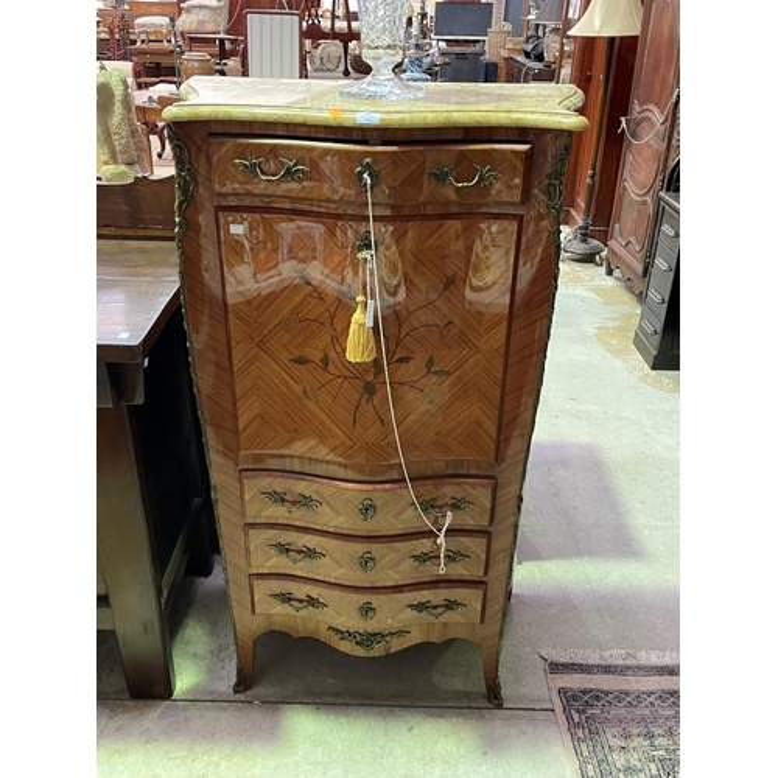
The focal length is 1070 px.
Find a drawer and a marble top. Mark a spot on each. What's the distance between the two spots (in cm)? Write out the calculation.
Drawer: at (388, 164), depth ≈ 184.2 cm
Marble top: at (377, 111), depth ≈ 183.7 cm
Gap in the image plane ≈ 9.2 cm
Depth gap = 184.2 − 183.7 = 0.5 cm
Distance = √(gap in the image plane² + depth gap²) = √(9.2² + 0.5²) = 9.2 cm
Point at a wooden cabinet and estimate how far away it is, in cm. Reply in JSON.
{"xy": [425, 372], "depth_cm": 205.7}
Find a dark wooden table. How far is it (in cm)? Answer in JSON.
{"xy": [147, 458], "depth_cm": 237.7}
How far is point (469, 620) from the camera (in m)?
2.373
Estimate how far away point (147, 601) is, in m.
2.364
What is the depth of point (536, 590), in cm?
284.7
